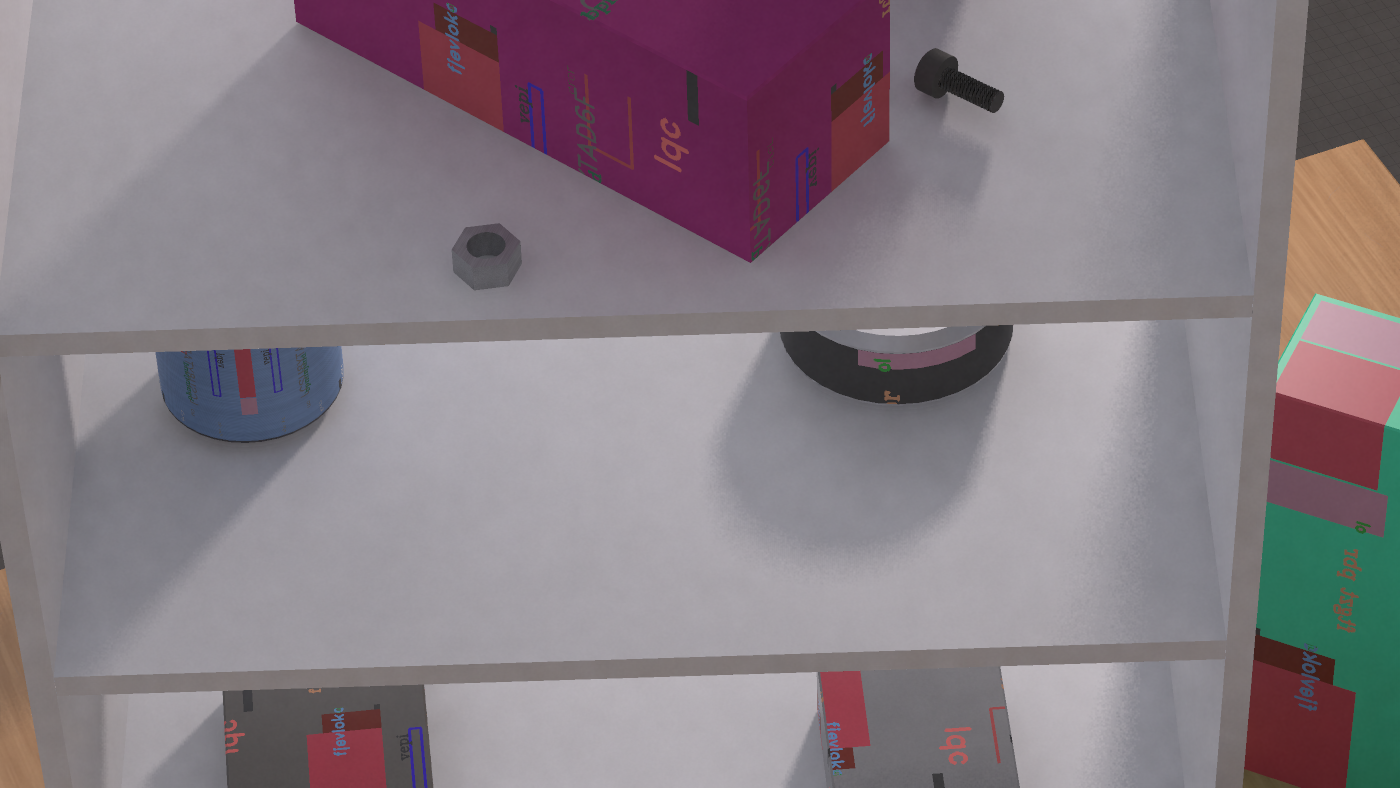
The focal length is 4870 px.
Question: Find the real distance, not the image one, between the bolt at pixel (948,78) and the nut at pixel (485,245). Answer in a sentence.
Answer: Measured point to point, the bolt at pixel (948,78) and the nut at pixel (485,245) are 17 cm apart.

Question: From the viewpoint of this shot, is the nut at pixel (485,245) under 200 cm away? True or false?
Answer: True.

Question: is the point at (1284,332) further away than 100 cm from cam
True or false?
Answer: True.

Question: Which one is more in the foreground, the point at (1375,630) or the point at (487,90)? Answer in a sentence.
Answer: Between the point at (1375,630) and the point at (487,90), the lens is nearest to the point at (487,90).

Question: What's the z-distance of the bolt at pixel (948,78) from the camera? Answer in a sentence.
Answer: The bolt at pixel (948,78) has a depth from the camera of 161 cm.

